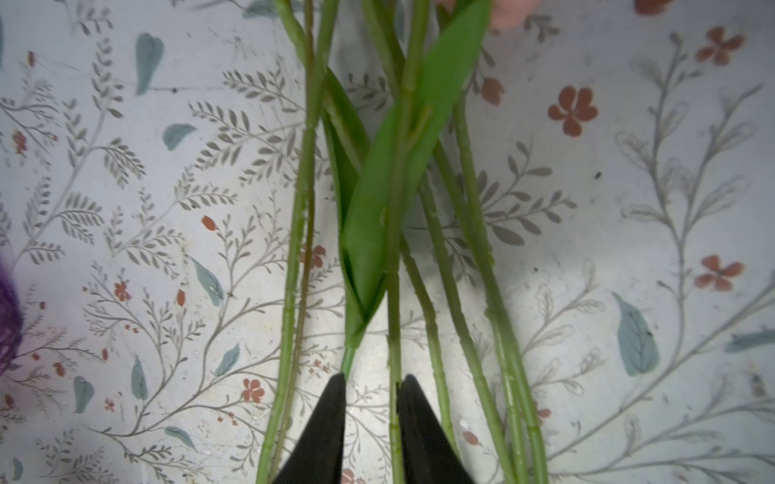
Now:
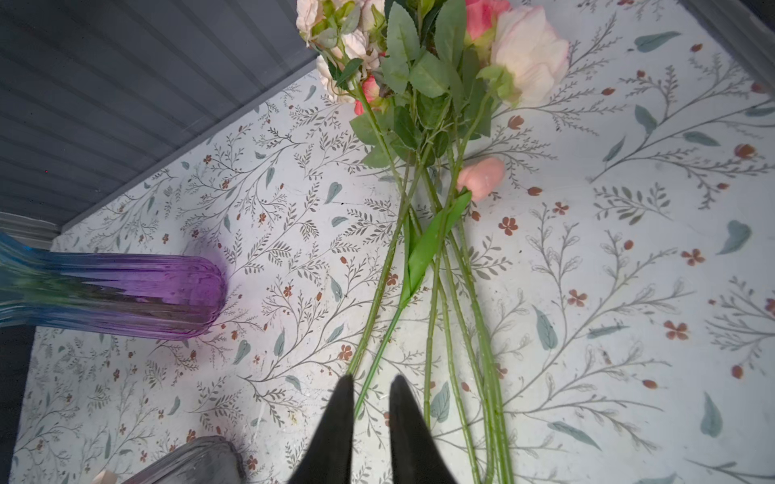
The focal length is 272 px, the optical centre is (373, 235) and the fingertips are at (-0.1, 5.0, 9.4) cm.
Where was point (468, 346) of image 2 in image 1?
[477, 374]
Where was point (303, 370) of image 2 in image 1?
[189, 418]
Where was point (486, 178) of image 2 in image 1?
out of view
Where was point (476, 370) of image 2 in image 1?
[492, 413]
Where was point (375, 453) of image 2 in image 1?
out of view
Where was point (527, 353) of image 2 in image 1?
[592, 383]
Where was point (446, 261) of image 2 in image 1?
[428, 211]
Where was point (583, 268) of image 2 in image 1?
[749, 204]
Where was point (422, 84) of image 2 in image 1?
out of view
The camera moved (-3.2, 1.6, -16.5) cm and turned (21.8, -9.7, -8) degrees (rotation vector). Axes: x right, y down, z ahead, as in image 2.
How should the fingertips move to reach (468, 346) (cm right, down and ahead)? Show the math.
In image 1: (477, 374)
Lens distortion: small
With the camera's turn undone = (477, 374) rotated by (-21.8, 9.7, 8) degrees = (549, 602)
Parallax in y = 602 - 346 = 256 px
Pixels from centre = 602 - 235 = 367 px
Depth = (focal length * move down - pixels from centre * move ahead) / parallax = (272 * 1.6 - 367 * (-16.5)) / 256 = (435.2 - (-6055.5)) / 256 = 6490.7 / 256 = 25.4 cm
Right of the camera: about 8.9 cm
Down from the camera: about 9.7 cm
From the fingertips = (right, down, depth) - fingertips = (8.9, 9.7, 25.4) - (-0.1, 5.0, 9.4) = (9.0, 4.7, 16.0) cm
Would closing now pinch that exact spot? no
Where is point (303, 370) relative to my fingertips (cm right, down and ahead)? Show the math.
In image 1: (189, 418)
Lens distortion: small
With the camera's turn undone = (189, 418) rotated by (-21.8, 9.7, 8) degrees = (158, 549)
Parallax in y = 549 - 370 = 179 px
Pixels from centre = 549 - 235 = 314 px
Depth = (focal length * move down - pixels from centre * move ahead) / parallax = (272 * 1.6 - 314 * (-16.5)) / 179 = (435.2 - (-5181)) / 179 = 5616.2 / 179 = 31.4 cm
Right of the camera: about -8.0 cm
Down from the camera: about 14.5 cm
From the fingertips = (right, down, depth) - fingertips = (-8.0, 14.5, 31.4) - (-0.1, 5.0, 9.4) = (-7.9, 9.5, 22.0) cm
Would closing now pinch that exact spot? no
